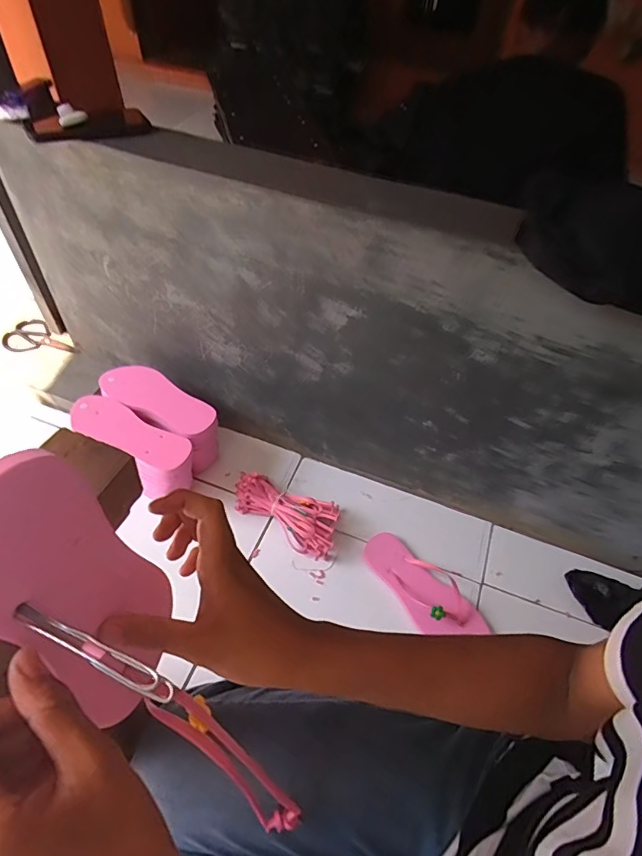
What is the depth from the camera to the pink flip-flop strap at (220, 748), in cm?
35.0
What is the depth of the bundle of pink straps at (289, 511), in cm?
89.3
